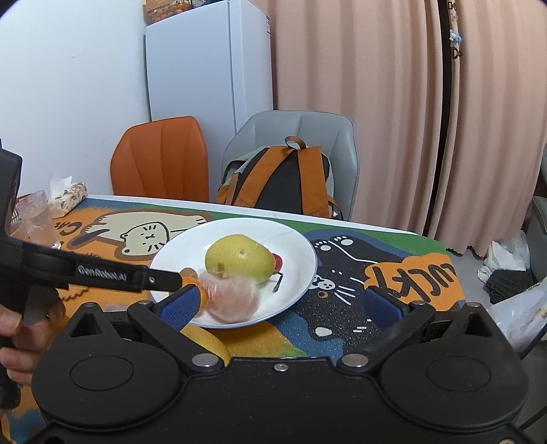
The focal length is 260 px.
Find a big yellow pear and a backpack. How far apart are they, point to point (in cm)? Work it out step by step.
Big yellow pear: pixel (234, 255), depth ≈ 27.6 cm
Backpack: pixel (285, 179), depth ≈ 71.0 cm
Gap in the image plane ≈ 17.4 cm
Depth gap = 71.0 - 27.6 = 43.4 cm
Straight-line distance = sqrt(gap in the image plane^2 + depth gap^2) = sqrt(17.4^2 + 43.4^2) = 46.8 cm
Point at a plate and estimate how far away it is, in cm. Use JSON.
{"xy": [187, 250], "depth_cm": 34.2}
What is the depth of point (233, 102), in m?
0.993
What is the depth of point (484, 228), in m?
1.320
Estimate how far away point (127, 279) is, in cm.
13.9
